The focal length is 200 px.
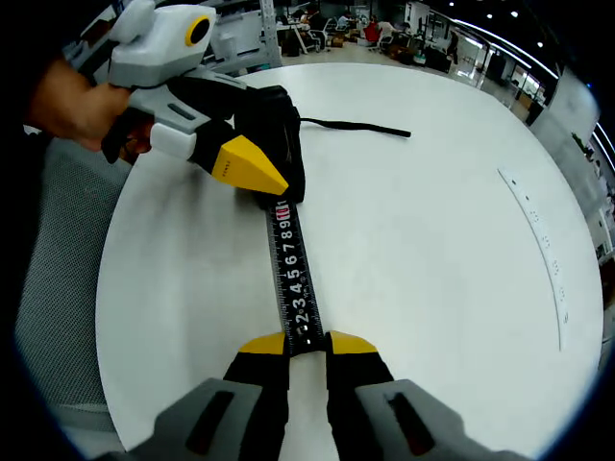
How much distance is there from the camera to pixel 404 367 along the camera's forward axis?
109 millimetres

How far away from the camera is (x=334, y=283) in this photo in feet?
0.46

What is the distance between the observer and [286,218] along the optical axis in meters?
0.15

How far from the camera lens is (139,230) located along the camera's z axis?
17.3 cm

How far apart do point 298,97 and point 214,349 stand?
0.35m

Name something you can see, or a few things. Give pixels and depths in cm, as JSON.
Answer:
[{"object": "rounded black tape measure case", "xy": [275, 119], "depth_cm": 11.9}, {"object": "pale numbered blade", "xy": [291, 275], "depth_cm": 12.1}]

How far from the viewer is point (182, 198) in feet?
0.62

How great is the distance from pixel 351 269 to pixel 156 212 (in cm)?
21.5

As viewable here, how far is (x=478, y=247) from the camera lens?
145 millimetres

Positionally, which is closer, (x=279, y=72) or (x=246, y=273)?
(x=246, y=273)

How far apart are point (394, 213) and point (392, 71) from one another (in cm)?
49.0

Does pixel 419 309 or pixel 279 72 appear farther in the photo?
pixel 279 72

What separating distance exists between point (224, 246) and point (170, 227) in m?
0.07

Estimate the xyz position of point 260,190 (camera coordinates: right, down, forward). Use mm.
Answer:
(-32, -30, 126)

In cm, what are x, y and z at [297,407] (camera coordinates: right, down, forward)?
(-0.8, 11.5, 10.1)

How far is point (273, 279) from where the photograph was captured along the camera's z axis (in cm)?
14.4

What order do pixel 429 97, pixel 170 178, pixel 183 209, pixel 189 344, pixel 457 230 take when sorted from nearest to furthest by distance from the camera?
1. pixel 189 344
2. pixel 457 230
3. pixel 183 209
4. pixel 170 178
5. pixel 429 97

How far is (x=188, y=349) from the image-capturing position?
0.392ft
